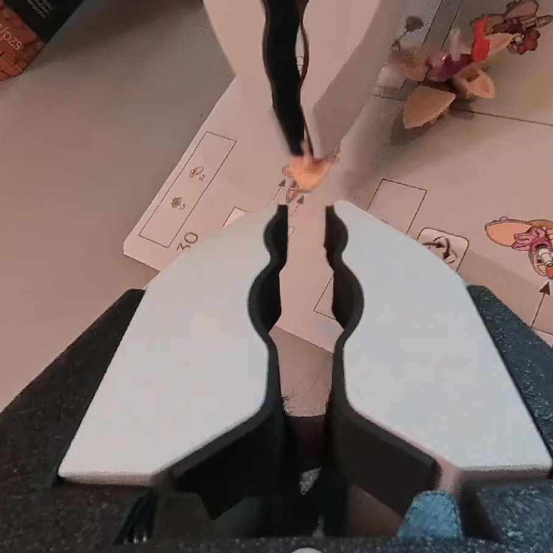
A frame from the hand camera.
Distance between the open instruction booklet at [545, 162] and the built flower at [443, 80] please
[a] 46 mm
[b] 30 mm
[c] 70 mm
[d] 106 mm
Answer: [a] 46 mm
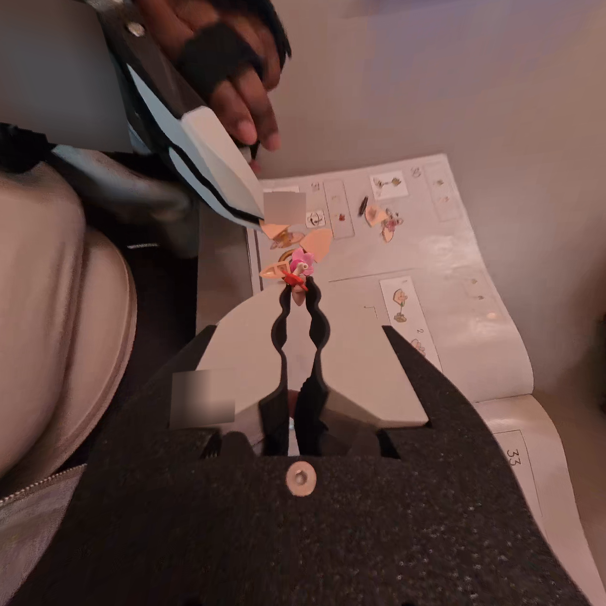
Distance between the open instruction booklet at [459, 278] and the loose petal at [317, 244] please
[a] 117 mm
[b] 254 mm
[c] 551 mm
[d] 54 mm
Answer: [a] 117 mm
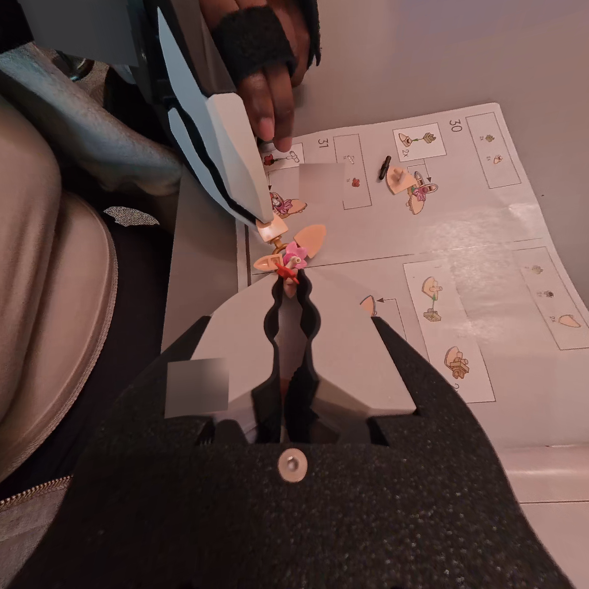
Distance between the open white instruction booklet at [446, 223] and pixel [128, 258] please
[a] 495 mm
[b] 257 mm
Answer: [b] 257 mm
